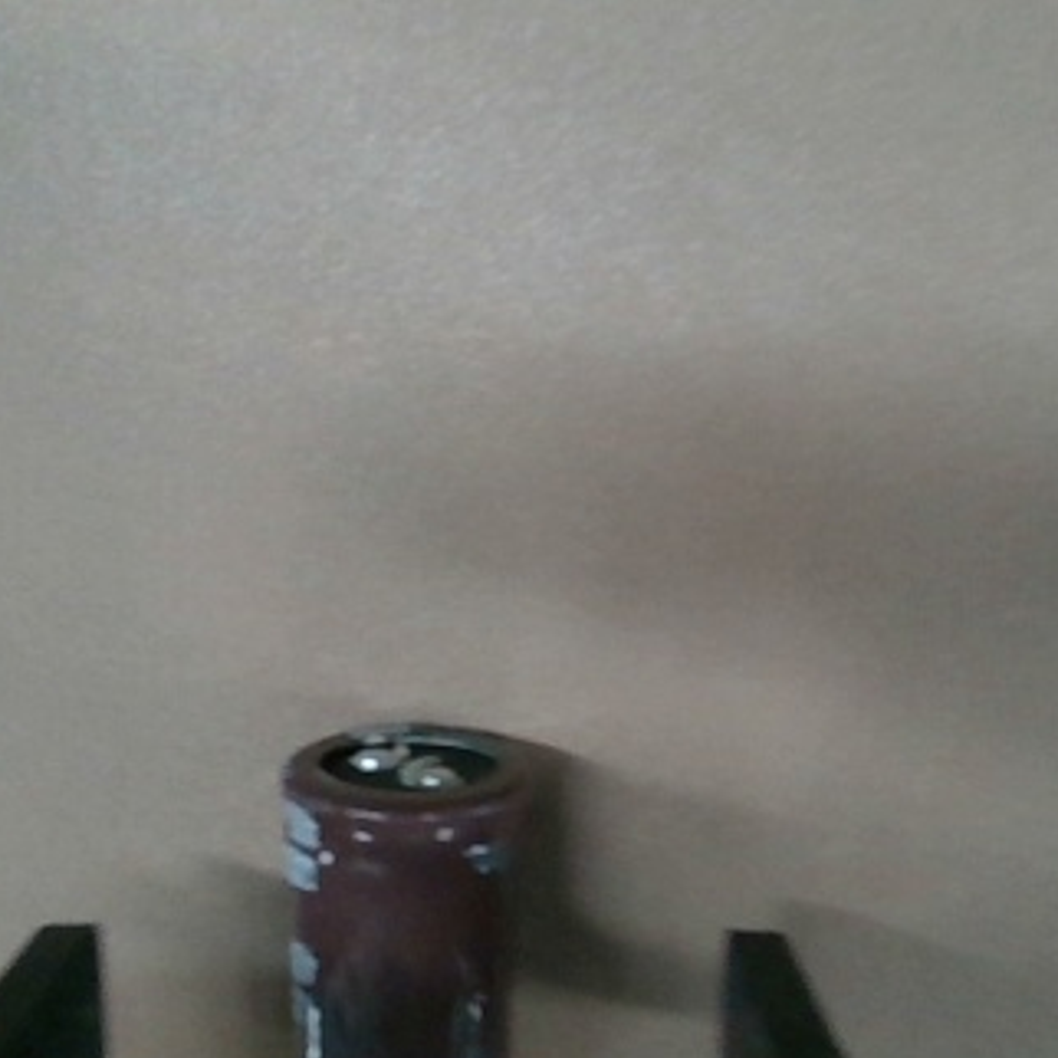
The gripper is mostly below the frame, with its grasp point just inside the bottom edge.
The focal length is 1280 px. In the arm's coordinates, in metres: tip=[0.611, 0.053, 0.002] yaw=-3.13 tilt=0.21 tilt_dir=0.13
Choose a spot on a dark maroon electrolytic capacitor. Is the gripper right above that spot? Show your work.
Dark maroon electrolytic capacitor: pixel (395, 852)
Where the gripper would land: (410, 1017)
Offset right in the picture ≈ 0.004 m
Offset up in the picture ≈ 0.029 m
Picture right, in the arm's axes = (cos(yaw), sin(yaw)) = (cos(-3.13), sin(-3.13)) = (-1.000, -0.012)
Picture up, in the arm's axes = (-sin(yaw), cos(yaw)) = (0.012, -1.000)
Move = offset right * picture right + offset up * picture up = 0.004 * (-1.000, -0.012) + 0.029 * (0.012, -1.000) = (-0.004, -0.029) m
Goal = tip + move = (0.611, 0.053) + (-0.004, -0.029) = (0.607, 0.024) m
Distance to move = sqrt((-0.004)^2 + (-0.029)^2) = 0.029 m
Lined up (within 0.02 m)? 0.029 >= 0.02, so no
